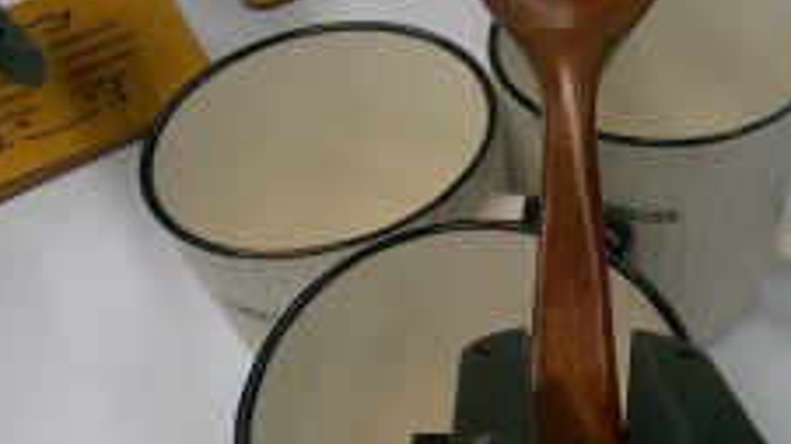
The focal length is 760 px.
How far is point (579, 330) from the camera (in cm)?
9.8
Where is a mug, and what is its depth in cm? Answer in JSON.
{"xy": [327, 145], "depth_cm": 23.4}
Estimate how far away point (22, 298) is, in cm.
29.3
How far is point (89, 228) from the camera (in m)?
0.31
